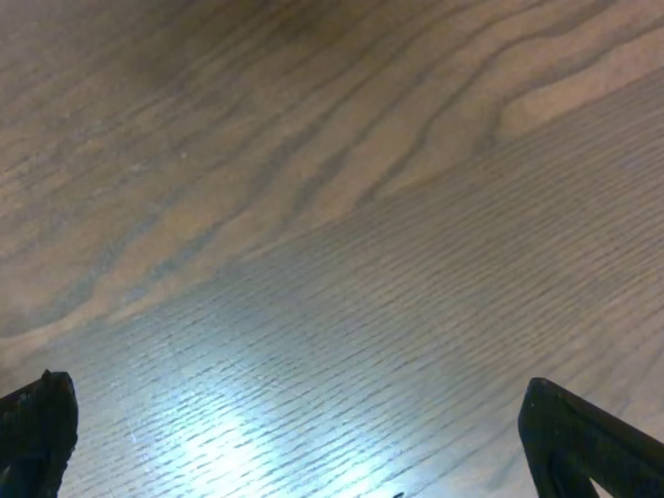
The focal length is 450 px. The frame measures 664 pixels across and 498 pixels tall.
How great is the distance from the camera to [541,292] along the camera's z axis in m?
0.251

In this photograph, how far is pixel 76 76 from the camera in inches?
8.12

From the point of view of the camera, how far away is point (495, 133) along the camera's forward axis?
237mm

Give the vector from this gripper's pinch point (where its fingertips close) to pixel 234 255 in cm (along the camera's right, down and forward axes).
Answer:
(-4.2, -3.1, 13.2)

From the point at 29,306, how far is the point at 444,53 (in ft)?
0.806

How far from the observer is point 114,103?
210 millimetres

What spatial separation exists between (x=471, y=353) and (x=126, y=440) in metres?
0.191

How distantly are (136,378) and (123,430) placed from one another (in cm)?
3.0

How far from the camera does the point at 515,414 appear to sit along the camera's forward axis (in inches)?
10.16

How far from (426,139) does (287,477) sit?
19.6 centimetres

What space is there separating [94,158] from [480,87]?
0.645 feet

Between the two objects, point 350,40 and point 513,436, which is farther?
point 513,436

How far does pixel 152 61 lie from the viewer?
21.0 cm

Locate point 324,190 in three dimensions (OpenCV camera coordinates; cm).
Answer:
(-0.4, -3.0, 22.9)

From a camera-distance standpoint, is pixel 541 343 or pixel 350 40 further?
pixel 541 343

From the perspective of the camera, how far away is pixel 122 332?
0.223 metres

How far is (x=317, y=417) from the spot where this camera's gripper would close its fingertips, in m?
0.159

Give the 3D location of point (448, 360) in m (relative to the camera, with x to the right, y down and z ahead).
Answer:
(0.063, 0.060, 0.249)

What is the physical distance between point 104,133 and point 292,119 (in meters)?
0.093

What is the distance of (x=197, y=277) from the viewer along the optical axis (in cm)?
22.5

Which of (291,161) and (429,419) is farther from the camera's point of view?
(429,419)

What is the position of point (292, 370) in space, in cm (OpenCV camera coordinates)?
(-2.1, 6.4, 23.8)

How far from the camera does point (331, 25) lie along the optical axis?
0.720 ft

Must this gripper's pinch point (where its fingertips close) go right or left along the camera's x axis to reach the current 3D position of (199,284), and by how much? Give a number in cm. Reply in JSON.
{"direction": "left", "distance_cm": 6.0}

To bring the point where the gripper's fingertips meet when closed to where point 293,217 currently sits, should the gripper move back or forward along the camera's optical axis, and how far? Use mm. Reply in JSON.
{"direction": "forward", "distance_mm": 134}
